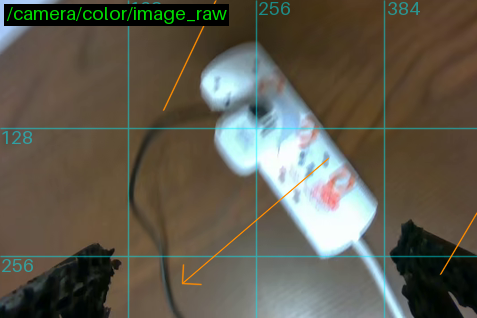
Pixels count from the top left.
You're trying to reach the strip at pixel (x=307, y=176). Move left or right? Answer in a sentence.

The strip at pixel (x=307, y=176) lies to the gripper's right.

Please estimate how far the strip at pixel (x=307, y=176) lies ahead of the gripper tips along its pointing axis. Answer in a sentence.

The axial distance from the jaws to the strip at pixel (x=307, y=176) is 15.6 cm.

